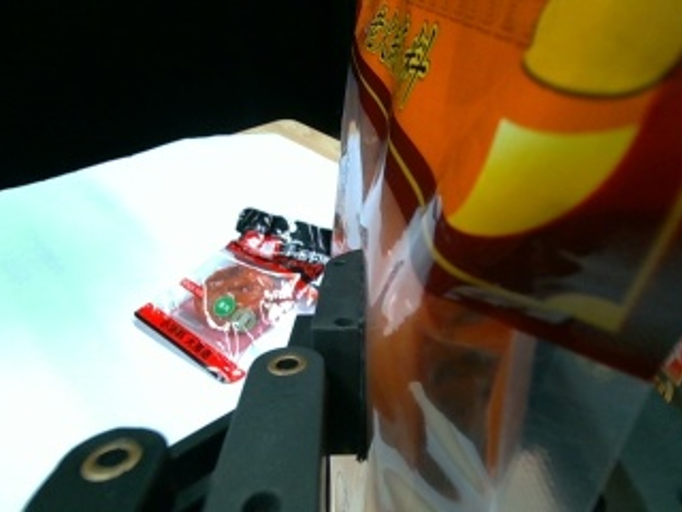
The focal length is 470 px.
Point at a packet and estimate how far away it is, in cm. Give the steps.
Position in the image: (252, 282)
Endpoints: (183, 350), (310, 224)
Apparent span = sqrt((310 - 183)**2 + (350 - 224)**2) = 179 px
True span ~ 14.7 cm
Distance = focal length * true span / apparent span = 470 * 14.7 / 179 = 38.6 cm
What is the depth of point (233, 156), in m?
0.61
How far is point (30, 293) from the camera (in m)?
0.39
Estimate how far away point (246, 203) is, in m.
0.51
